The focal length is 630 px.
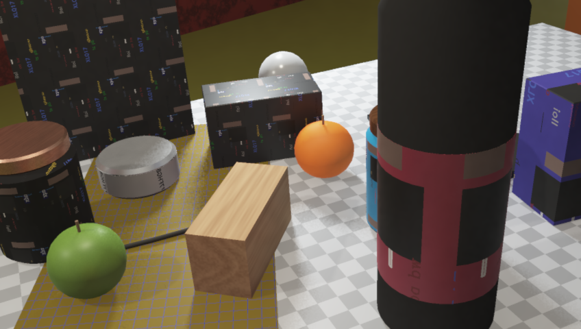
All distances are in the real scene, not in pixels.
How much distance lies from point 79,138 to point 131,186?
0.13 metres

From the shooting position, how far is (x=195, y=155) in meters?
0.73

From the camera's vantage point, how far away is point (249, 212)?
0.51m

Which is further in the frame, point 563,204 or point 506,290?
point 563,204

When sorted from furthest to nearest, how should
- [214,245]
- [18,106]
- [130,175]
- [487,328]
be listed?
[18,106]
[130,175]
[214,245]
[487,328]

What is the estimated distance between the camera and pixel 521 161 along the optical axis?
0.59 meters

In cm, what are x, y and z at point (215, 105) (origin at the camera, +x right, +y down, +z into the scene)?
(-7.9, -6.2, 66.1)

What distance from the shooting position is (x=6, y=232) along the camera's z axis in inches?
21.40

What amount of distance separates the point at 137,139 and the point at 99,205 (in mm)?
90

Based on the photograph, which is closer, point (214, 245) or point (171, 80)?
point (214, 245)

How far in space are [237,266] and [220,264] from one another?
1.5 cm

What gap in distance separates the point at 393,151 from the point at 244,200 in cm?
17.3

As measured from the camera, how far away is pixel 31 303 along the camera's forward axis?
0.52 meters

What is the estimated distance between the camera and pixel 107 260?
1.618 ft

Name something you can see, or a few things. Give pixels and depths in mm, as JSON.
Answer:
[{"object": "box", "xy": [259, 117], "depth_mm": 676}, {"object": "block", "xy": [240, 229], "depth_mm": 489}, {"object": "can", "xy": [138, 167], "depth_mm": 637}, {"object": "jar", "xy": [38, 189], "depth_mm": 526}]

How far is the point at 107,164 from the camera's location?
0.65 m

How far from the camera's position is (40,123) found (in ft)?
1.87

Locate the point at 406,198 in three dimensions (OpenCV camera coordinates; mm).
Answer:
(74, 22, 399)
